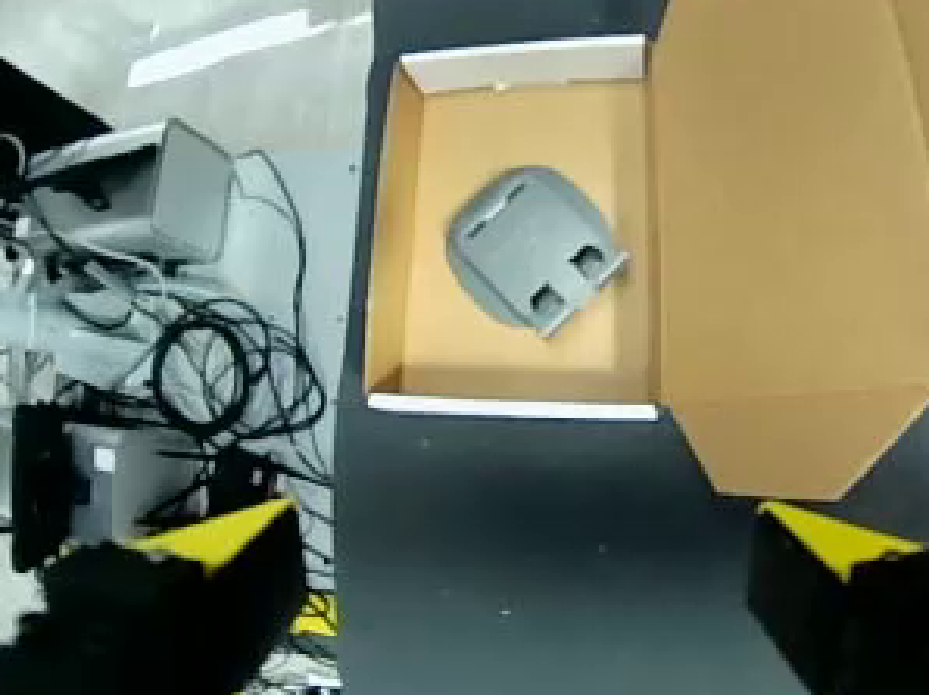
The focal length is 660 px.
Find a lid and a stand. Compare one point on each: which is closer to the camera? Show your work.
Lid: at (815, 194), depth ~ 23.4 cm
Stand: at (537, 247), depth ~ 34.2 cm
Comparison: 23.4 < 34.2
Closer: lid
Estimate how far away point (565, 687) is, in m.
0.300
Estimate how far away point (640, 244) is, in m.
0.354
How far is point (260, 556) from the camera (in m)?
0.087
